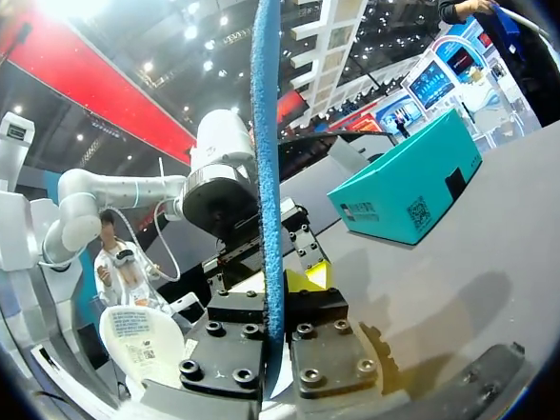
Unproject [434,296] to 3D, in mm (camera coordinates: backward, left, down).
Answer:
(-153, -164, 94)

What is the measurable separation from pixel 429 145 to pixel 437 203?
10.4 cm

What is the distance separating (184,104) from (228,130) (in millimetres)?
6373

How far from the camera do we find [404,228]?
286 mm

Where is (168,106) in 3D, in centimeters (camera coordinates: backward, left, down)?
(-480.5, 336.4, -308.1)

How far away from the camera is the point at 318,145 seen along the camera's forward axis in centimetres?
267.6

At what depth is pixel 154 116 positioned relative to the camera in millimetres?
4589

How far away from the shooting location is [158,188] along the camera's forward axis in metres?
0.594

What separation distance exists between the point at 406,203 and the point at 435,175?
3.48 inches

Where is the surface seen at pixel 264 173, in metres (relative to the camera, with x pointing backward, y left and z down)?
(-0.070, 0.006, -0.013)

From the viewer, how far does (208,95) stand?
5299 mm

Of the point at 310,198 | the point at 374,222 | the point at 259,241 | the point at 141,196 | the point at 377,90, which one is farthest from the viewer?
the point at 377,90

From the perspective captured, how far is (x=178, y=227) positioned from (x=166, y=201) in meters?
2.216

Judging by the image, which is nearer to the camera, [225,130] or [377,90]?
[225,130]

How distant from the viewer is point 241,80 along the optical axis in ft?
17.826

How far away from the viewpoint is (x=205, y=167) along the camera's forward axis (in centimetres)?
18.3

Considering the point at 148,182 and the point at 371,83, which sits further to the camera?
the point at 371,83

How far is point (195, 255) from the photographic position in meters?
2.501

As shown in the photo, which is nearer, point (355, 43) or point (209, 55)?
point (209, 55)

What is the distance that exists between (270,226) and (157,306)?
5.093 feet

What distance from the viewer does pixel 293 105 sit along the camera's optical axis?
665.5 centimetres

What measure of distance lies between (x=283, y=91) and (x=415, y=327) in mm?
7640

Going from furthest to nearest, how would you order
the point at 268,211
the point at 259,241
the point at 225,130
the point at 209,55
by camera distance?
the point at 209,55 > the point at 225,130 > the point at 259,241 > the point at 268,211
